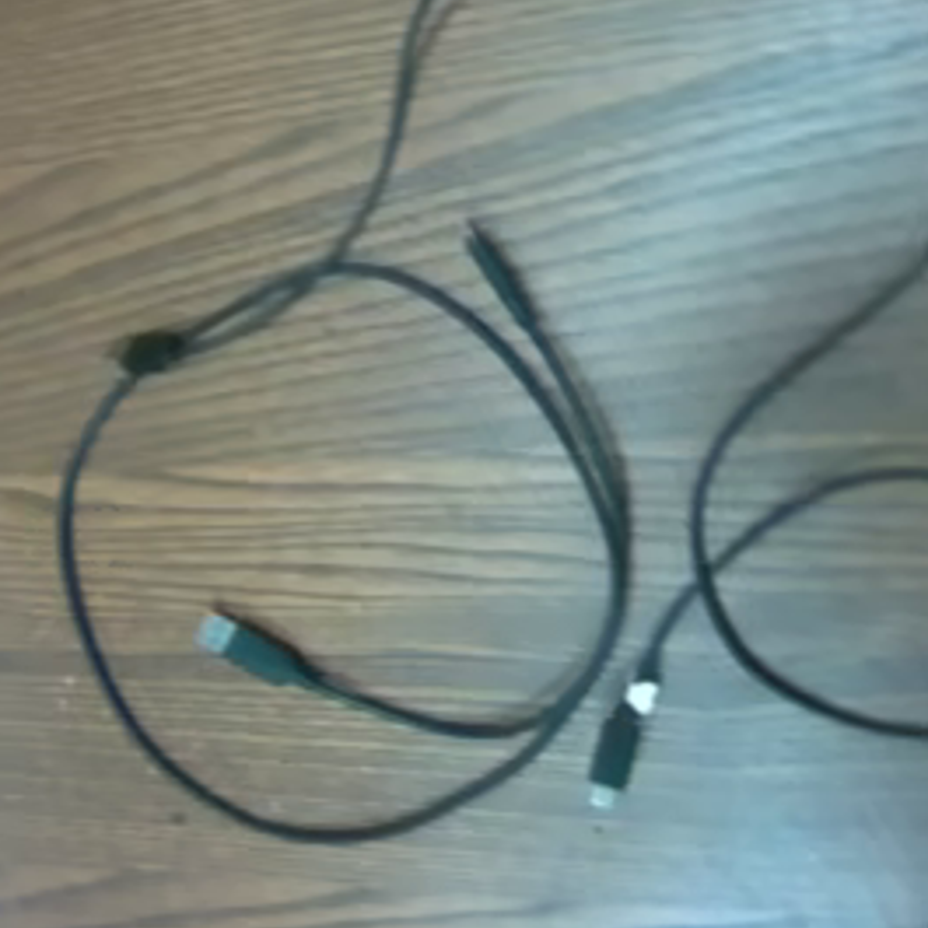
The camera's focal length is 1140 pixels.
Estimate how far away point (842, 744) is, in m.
0.367
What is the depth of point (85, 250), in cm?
43.4
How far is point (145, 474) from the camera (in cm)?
43.6
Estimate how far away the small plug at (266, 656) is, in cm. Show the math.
Physical span ≈ 4.7 cm
Endpoints: (203, 621), (313, 682)
Span in the image = √((313 − 203)² + (682 − 621)²) = 126 px
Distance from the camera = focal length × physical span / span in the image = 1140 × 4.7 / 126 = 42.5 cm
